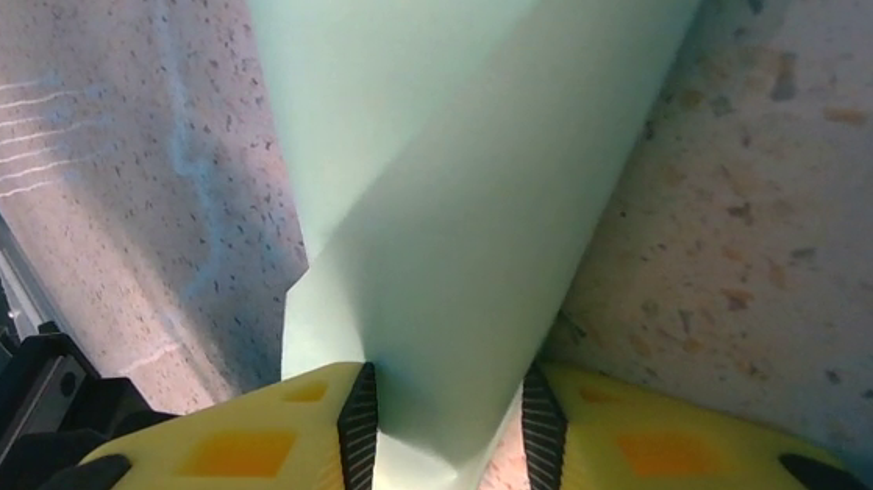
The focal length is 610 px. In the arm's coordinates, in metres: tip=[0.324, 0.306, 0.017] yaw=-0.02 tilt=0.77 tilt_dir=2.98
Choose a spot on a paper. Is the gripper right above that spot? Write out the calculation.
Paper: at (464, 61)
Going straight down, the gripper lands at: (468, 379)
Error right in the image ≈ -0.003 m
Error up in the image ≈ 0.049 m
Image right, in the arm's axes = (cos(yaw), sin(yaw)) = (cos(-0.02), sin(-0.02)) = (1.000, -0.020)
Image up, in the arm's axes = (-sin(yaw), cos(yaw)) = (0.020, 1.000)
Move = error right × image right + error up × image up = -0.003 × (1.000, -0.020) + 0.049 × (0.020, 1.000) = (-0.002, 0.049) m
New position = tip + move = (0.324, 0.306) + (-0.002, 0.049) = (0.322, 0.355) m
Length of the move = √((-0.002)² + 0.049²) = 0.049 m
Lined up (within 0.02 m)? 0.049 ≥ 0.02, so no
